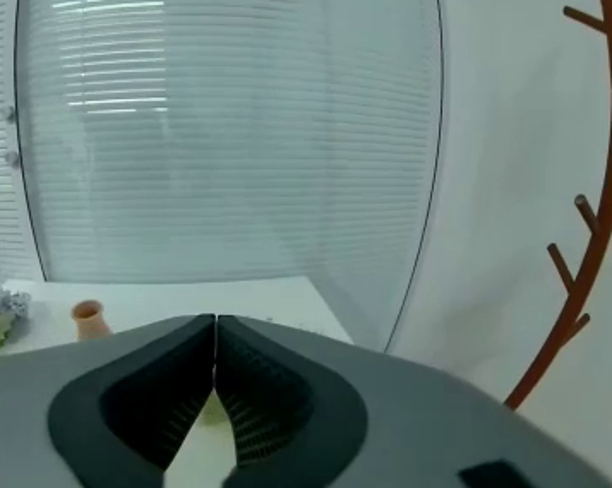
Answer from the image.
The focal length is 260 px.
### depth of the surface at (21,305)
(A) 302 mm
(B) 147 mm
(A) 302 mm

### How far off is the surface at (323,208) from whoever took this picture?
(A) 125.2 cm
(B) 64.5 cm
(B) 64.5 cm

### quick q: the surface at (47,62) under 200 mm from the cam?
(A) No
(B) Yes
(A) No

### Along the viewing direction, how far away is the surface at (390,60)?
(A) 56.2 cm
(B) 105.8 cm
(A) 56.2 cm

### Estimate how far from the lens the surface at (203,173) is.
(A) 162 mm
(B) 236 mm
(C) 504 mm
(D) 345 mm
(C) 504 mm

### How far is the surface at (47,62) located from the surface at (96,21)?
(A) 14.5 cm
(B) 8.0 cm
(A) 14.5 cm

